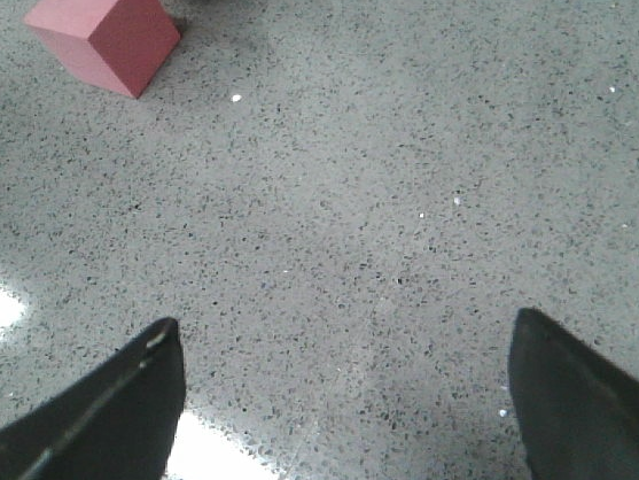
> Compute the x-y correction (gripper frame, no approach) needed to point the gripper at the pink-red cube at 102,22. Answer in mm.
Left: 155 millimetres; up: 51 millimetres.
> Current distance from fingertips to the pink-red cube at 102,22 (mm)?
315 millimetres.
